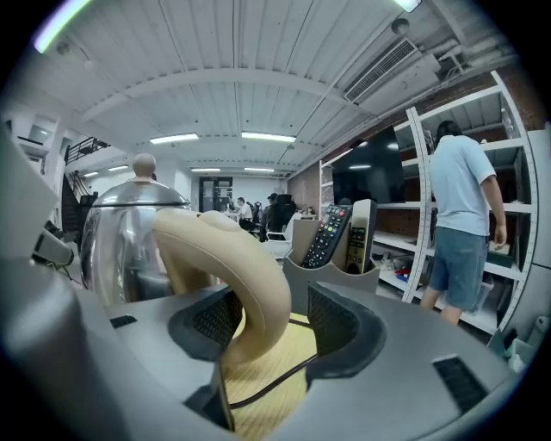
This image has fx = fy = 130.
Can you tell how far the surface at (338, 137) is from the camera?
291.6 cm or so.
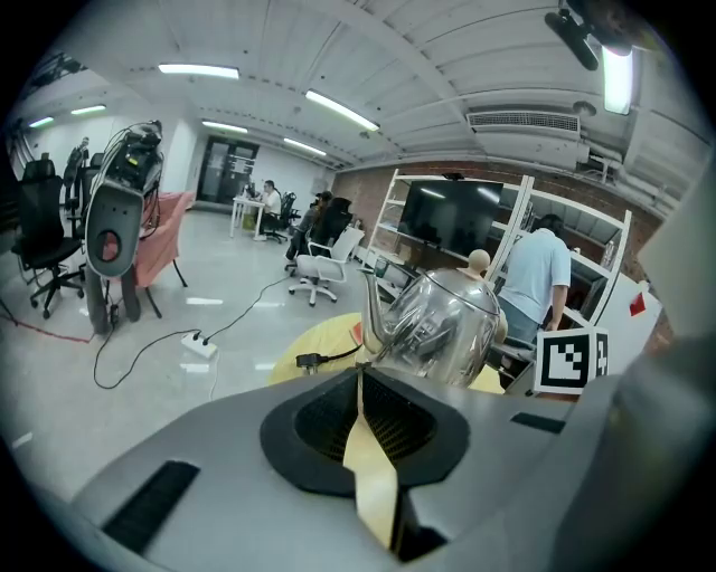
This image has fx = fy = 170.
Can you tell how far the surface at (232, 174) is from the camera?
397.4 cm or so.
